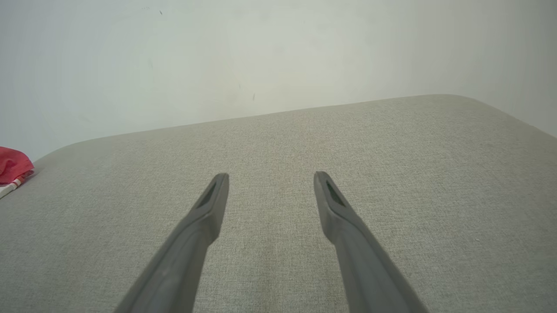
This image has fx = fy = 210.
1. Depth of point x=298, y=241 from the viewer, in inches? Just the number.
7.7
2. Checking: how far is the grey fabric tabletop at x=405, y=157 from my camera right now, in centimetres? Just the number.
25.8
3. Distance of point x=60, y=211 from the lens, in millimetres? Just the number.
282
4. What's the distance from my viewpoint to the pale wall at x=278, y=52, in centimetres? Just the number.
55.3
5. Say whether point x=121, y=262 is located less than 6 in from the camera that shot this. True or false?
False.
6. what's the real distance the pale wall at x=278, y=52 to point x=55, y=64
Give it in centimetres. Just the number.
68.3
